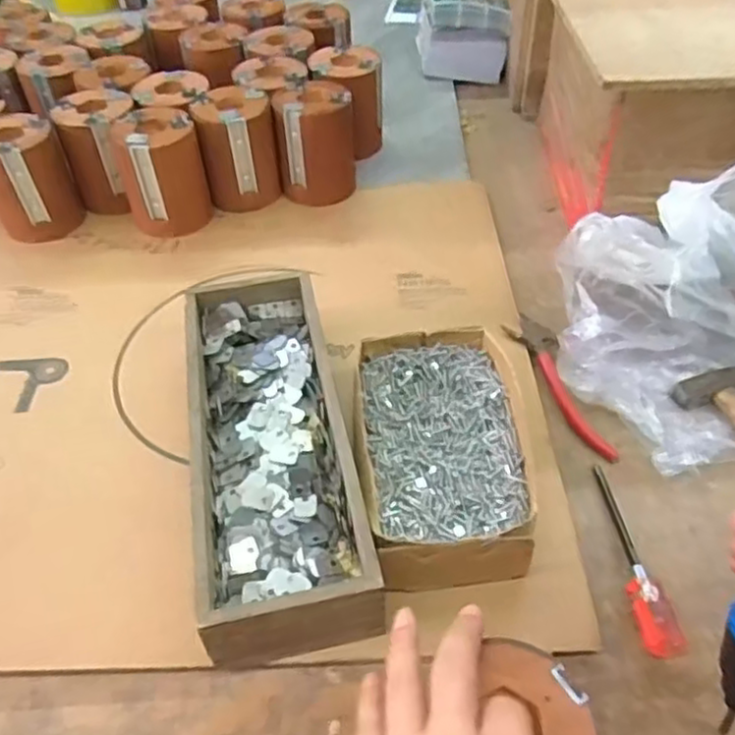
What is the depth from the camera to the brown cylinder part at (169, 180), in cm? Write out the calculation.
Opposite edges: (147, 107), (177, 236)
True size parallel to the image plane ≈ 13.1 cm
Size in the image = √((177 - 147)² + (236 - 107)²) = 132 px
Focal length ≈ 700 px
Distance = focal length · true size / size in the image = 700 · 13.1 / 132 = 69.5 cm
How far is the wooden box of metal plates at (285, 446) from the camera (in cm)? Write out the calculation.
Opposite edges: (244, 280), (297, 655)
True size parallel to the image plane ≈ 26.0 cm
Size in the image = √((297 - 244)² + (655 - 280)²) = 379 px
Distance = focal length · true size / size in the image = 700 · 26.0 / 379 = 48.0 cm
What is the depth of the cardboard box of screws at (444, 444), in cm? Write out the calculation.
Opposite edges: (444, 331), (444, 588)
True size parallel to the image plane ≈ 17.4 cm
Size in the image = 588 - 331 = 257 px
Distance = focal length · true size / size in the image = 700 · 17.4 / 257 = 47.4 cm
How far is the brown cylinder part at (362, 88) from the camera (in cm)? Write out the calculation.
Opposite edges: (321, 48), (377, 152)
True size parallel to the image plane ≈ 13.0 cm
Size in the image = √((377 - 321)² + (152 - 48)²) = 118 px
Distance = focal length · true size / size in the image = 700 · 13.0 / 118 = 77.1 cm
